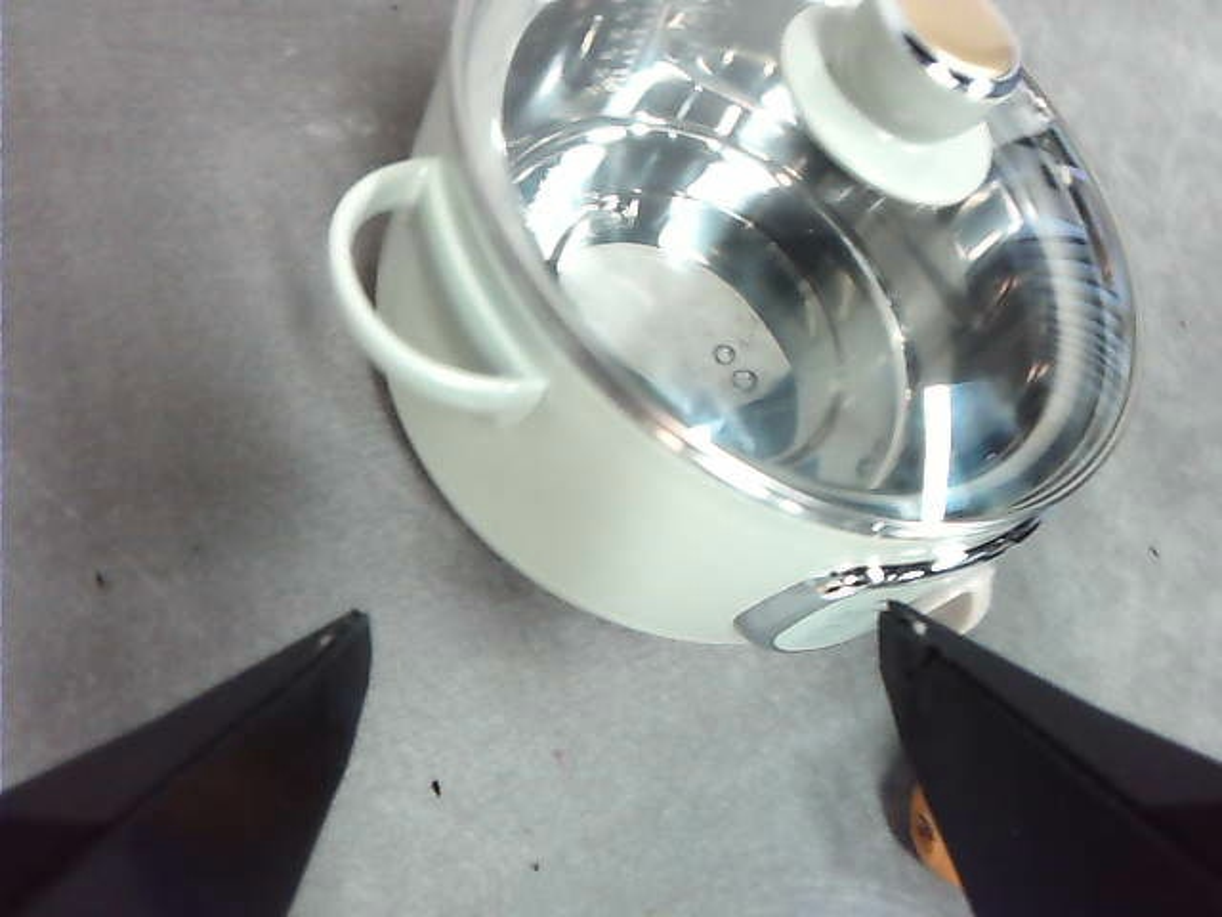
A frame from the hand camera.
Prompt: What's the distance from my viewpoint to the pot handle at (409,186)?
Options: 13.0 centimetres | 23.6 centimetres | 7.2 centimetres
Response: 23.6 centimetres

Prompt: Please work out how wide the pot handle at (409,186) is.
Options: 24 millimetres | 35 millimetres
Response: 35 millimetres

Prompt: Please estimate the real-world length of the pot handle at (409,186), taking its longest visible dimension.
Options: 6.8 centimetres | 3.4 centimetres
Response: 6.8 centimetres

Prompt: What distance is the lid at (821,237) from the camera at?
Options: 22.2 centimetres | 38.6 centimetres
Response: 38.6 centimetres

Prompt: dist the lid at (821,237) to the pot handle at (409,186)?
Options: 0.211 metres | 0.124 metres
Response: 0.211 metres

